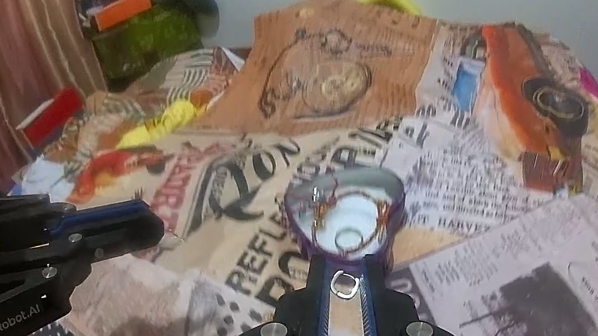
The purple heart-shaped tin at column 347, row 220 width? A rough figure will do.
About 94 millimetres
The purple heart-shaped tin at column 347, row 220 — depth? A rough figure will do.
About 271 millimetres
